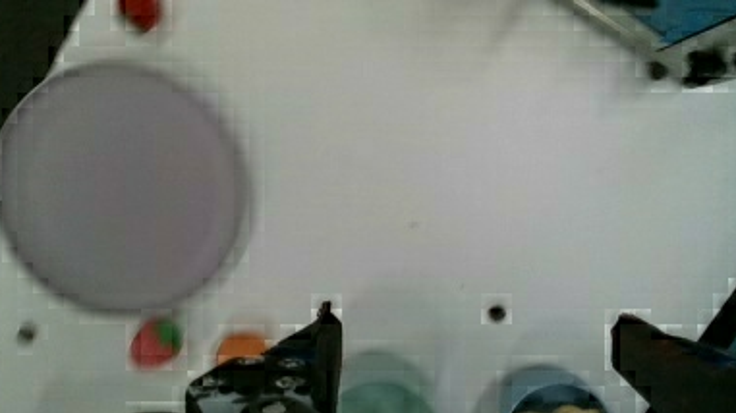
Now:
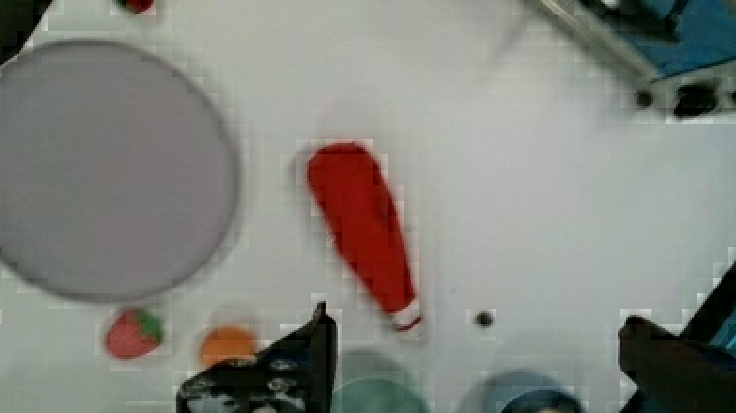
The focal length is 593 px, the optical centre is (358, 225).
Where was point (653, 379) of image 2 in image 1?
on the gripper
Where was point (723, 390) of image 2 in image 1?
on the gripper
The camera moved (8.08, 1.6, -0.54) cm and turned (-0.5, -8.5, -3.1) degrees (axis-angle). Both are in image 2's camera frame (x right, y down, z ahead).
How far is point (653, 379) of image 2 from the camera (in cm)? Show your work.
In image 1: it moves with the camera, so can't triangulate
Depth by eye: about 15.2 cm
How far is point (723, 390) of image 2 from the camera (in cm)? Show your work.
In image 1: it moves with the camera, so can't triangulate
Depth by eye: about 12.4 cm
